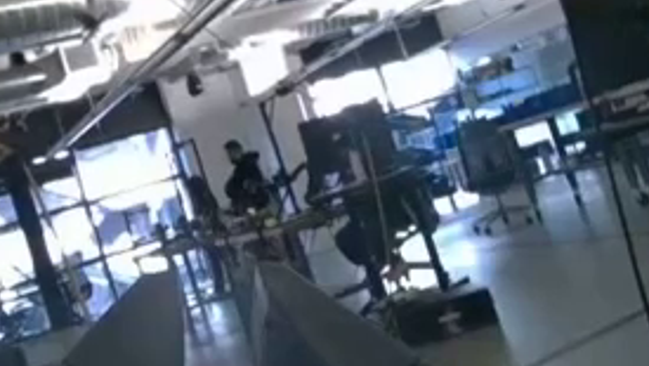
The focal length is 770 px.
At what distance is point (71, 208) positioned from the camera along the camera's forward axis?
4.648 m

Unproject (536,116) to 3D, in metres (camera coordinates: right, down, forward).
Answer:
(1.274, -0.417, 5.178)

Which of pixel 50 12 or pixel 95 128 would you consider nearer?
pixel 50 12

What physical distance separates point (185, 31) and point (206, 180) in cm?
98.9

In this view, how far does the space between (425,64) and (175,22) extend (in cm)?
166.3

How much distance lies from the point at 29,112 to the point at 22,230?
2.801 ft

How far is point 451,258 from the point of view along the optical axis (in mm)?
5199

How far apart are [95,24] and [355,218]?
6.524 ft

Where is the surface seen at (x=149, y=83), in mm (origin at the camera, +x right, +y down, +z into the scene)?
(-1167, -663, 4994)

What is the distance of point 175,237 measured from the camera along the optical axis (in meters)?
4.794

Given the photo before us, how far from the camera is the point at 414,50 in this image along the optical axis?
5.315m

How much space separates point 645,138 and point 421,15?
8.381 feet

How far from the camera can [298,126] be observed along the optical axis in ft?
16.473

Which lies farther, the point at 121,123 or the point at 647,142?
the point at 121,123

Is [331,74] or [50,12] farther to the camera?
[331,74]

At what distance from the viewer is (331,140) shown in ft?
16.109

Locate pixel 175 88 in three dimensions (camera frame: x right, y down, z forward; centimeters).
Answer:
(-99.4, -62.9, 501.3)

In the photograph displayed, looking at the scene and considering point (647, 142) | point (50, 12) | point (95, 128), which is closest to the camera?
point (647, 142)

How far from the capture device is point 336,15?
5320 mm

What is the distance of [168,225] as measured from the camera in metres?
4.802

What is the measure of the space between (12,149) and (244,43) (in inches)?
66.93

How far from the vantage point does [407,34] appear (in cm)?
533.6

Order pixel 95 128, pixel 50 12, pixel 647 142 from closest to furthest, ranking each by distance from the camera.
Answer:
pixel 647 142
pixel 50 12
pixel 95 128
